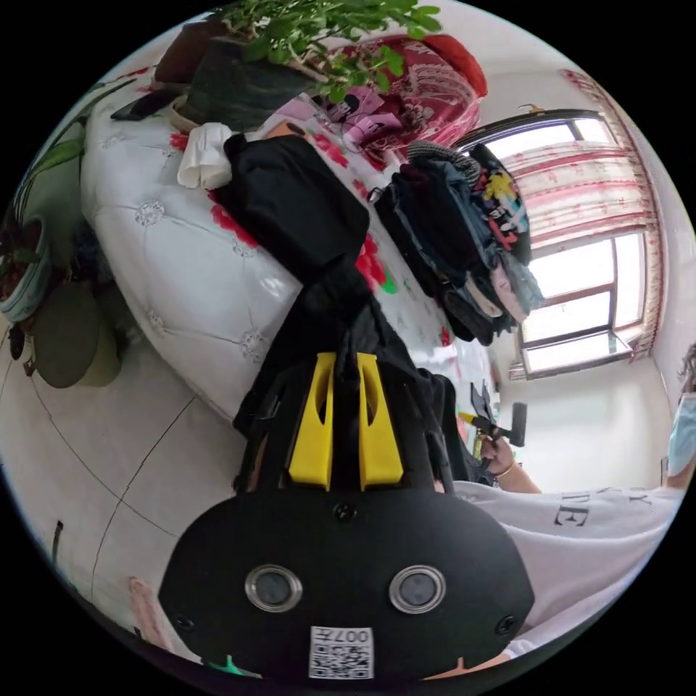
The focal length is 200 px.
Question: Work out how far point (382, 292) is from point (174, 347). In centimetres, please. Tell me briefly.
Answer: approx 37.3 centimeters

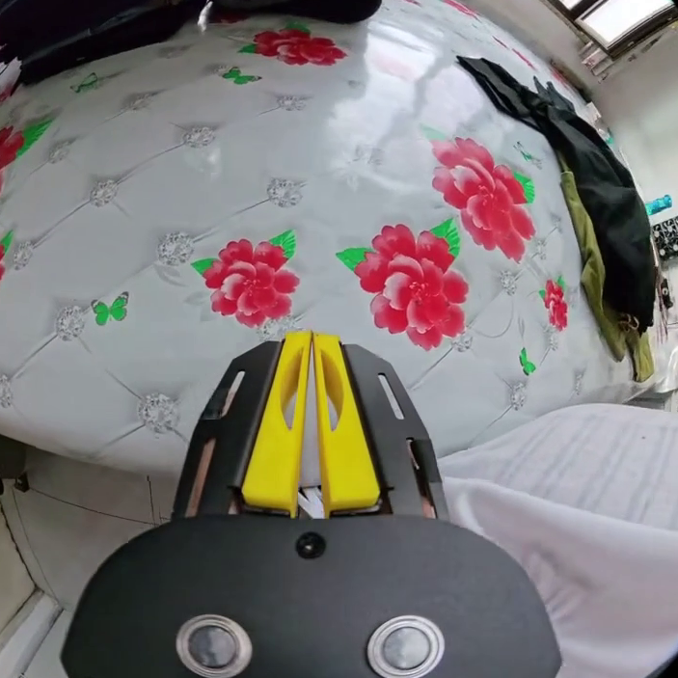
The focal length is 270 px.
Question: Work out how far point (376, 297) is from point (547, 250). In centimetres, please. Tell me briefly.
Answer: approx 33.5 centimeters

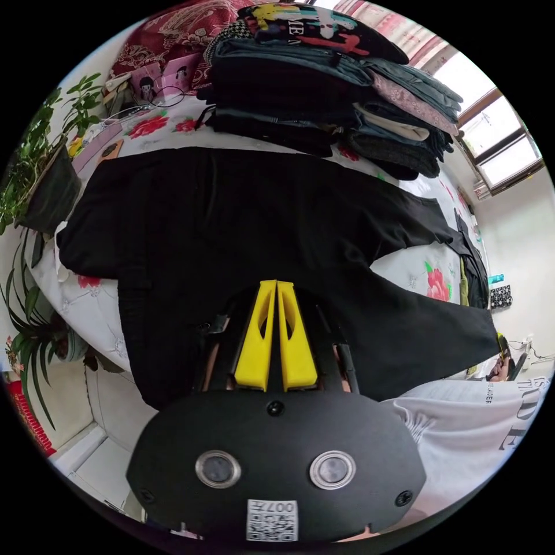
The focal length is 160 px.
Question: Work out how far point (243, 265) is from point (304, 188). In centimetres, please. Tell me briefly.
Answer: approx 19.1 centimeters

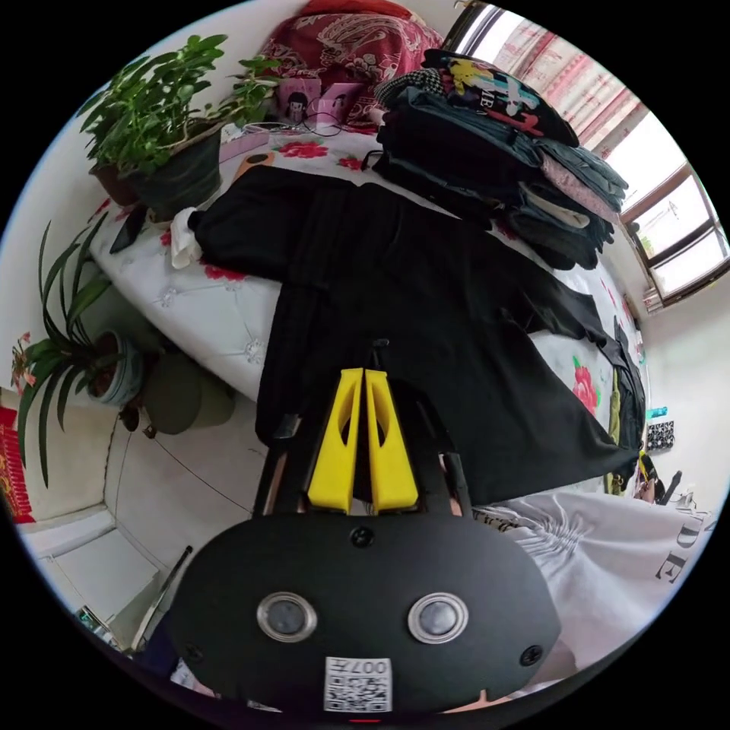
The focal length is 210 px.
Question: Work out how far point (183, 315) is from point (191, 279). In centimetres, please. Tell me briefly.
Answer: approx 6.0 centimeters

